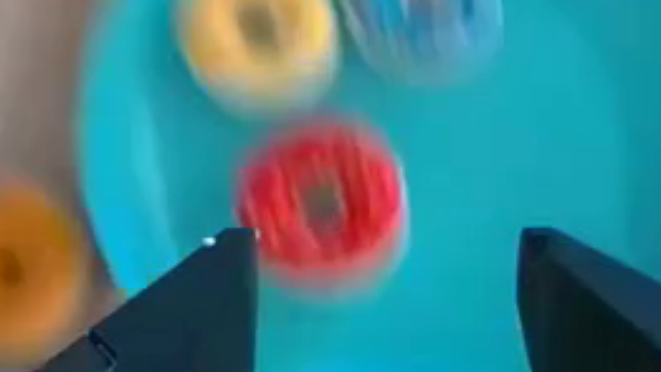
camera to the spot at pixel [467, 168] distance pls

approx. 25.6 centimetres

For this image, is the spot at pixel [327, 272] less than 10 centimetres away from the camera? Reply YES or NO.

NO

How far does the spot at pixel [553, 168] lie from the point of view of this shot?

approx. 25.6 centimetres

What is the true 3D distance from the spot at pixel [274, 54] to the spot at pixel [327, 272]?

approx. 6.7 centimetres

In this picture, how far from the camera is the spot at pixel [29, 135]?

approx. 26.9 centimetres

